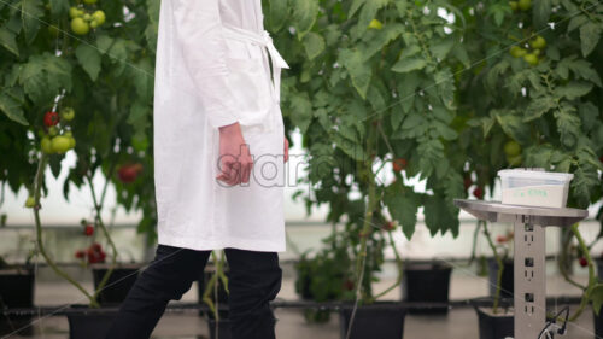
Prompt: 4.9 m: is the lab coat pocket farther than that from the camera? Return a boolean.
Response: false

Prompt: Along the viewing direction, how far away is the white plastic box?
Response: 3.23 m

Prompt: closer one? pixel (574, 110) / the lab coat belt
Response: the lab coat belt

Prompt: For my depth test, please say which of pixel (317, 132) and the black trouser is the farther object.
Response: pixel (317, 132)

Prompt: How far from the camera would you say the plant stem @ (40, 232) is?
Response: 4.43 m

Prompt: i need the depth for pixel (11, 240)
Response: 6.50 m

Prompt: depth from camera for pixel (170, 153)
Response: 3.24 m

